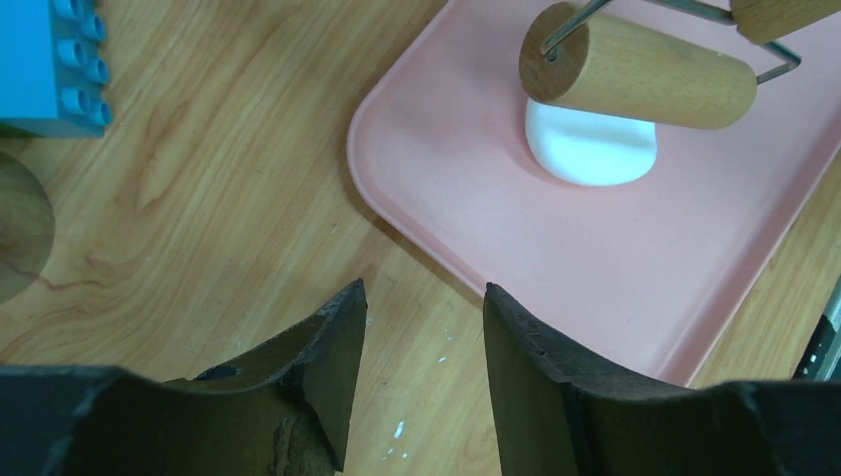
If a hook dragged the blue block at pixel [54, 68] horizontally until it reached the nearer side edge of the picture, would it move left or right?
left
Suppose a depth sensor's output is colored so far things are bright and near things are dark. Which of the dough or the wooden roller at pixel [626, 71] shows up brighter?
the dough
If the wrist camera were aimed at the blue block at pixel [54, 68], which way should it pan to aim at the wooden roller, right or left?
right
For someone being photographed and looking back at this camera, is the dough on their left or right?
left
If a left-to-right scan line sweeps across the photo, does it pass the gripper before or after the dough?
before
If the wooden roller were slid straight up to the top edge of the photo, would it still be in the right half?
yes
